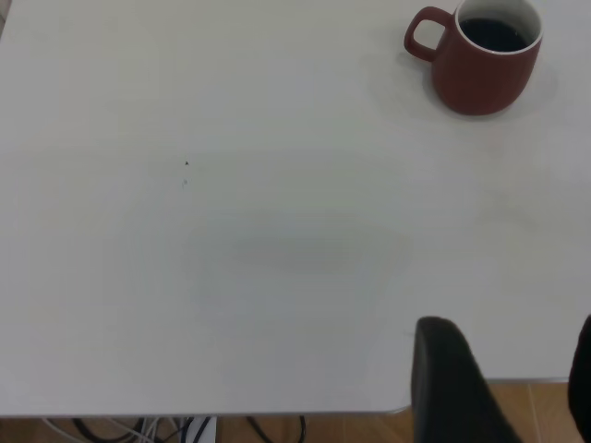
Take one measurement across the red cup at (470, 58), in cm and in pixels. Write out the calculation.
True span ≈ 12.2 cm
Endpoints: (417, 58), (536, 58)
Span in the image = 536 - 417 = 119 px
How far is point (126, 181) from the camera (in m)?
0.55
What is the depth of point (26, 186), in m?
0.55
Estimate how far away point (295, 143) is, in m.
0.56
